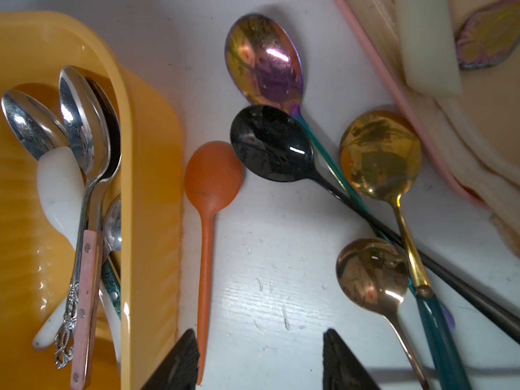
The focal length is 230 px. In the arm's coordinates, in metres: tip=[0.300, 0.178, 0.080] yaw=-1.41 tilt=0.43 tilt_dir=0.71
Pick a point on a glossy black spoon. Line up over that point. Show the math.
Glossy black spoon: pixel (272, 145)
Where the gripper would land: (280, 276)
Offset right in the picture ≈ -0.002 m
Offset up in the picture ≈ 0.079 m
Picture right, in the arm's axes = (cos(yaw), sin(yaw)) = (cos(-1.41), sin(-1.41)) = (0.160, -0.987)
Picture up, in the arm's axes = (-sin(yaw), cos(yaw)) = (0.987, 0.160)
Move = offset right × picture right + offset up × picture up = -0.002 × (0.160, -0.987) + 0.079 × (0.987, 0.160) = (0.078, 0.015) m
Target = tip + move = (0.300, 0.178) + (0.078, 0.015) = (0.378, 0.193) m
Distance to move = √(0.078² + 0.015²) = 0.079 m
Lined up already (within 0.02 m)? 0.079 ≥ 0.02, so no
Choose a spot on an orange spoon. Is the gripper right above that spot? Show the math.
Orange spoon: pixel (213, 173)
Where the gripper would land: (280, 276)
Offset right in the picture ≈ -0.042 m
Offset up in the picture ≈ 0.066 m
Picture right, in the arm's axes = (cos(yaw), sin(yaw)) = (cos(-1.41), sin(-1.41)) = (0.160, -0.987)
Picture up, in the arm's axes = (-sin(yaw), cos(yaw)) = (0.987, 0.160)
Move = offset right × picture right + offset up × picture up = -0.042 × (0.160, -0.987) + 0.066 × (0.987, 0.160) = (0.058, 0.052) m
Target = tip + move = (0.300, 0.178) + (0.058, 0.052) = (0.358, 0.230) m
Distance to move = √(0.058² + 0.052²) = 0.078 m
Lined up (within 0.02 m)? 0.078 ≥ 0.02, so no
